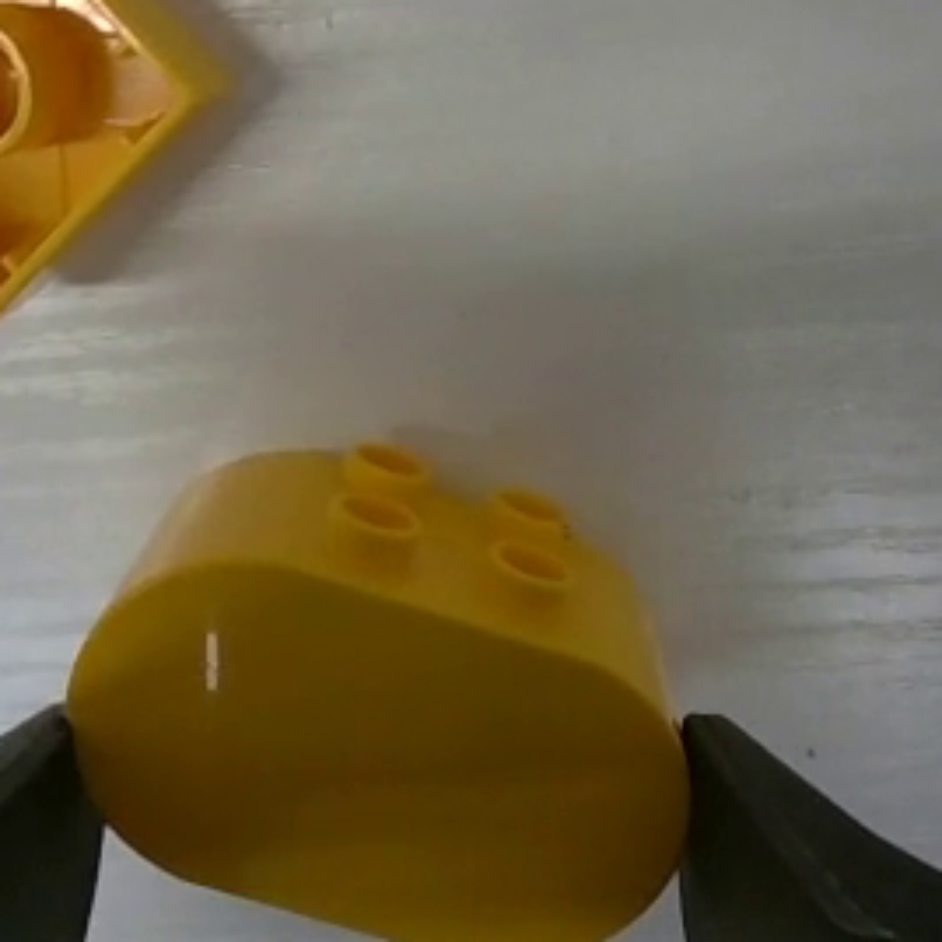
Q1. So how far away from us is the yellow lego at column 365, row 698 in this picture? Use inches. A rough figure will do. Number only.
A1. 5

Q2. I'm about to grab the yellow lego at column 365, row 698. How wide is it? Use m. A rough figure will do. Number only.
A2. 0.06

